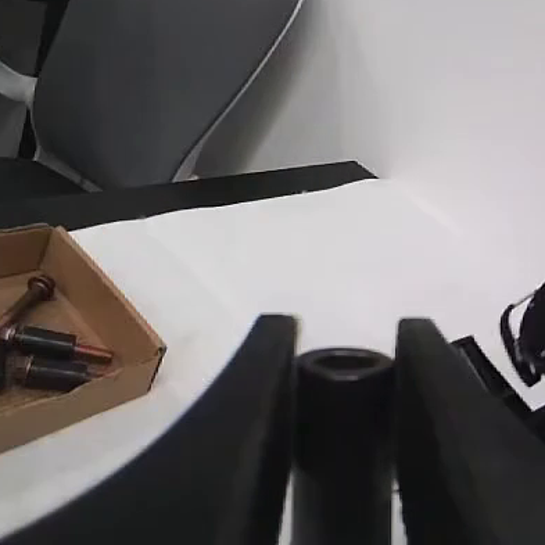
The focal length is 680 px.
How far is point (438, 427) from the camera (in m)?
0.082
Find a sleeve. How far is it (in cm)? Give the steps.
Pixel: (343, 436)
Edge pixels: (295, 445), (391, 448)
Apparent size = √((391 − 295)² + (448 − 445)²) = 96 px
True size ≈ 1.5 cm
Distance = focal length × true size ÷ apparent size = 680 × 1.5 ÷ 96 = 10.6 cm
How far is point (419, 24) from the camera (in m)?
0.890
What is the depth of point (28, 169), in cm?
118.5
